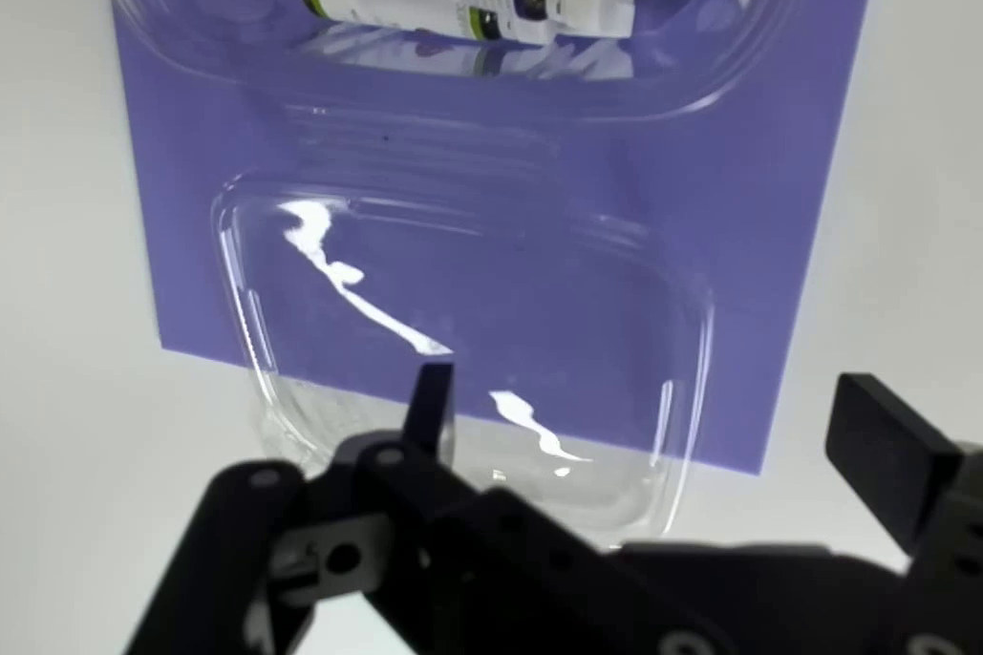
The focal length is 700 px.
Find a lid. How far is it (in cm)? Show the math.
Pixel: (398, 271)
Endpoints: (224, 276), (705, 390)
Span in pixels = sqrt((705 - 224)**2 + (390 - 276)**2) = 494 px
Actual span ~ 20.1 cm
Depth = focal length * actual span / span in pixels = 700 * 20.1 / 494 = 28.5 cm
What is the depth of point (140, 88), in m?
0.277
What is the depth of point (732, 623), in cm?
8.4
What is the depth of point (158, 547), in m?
0.384
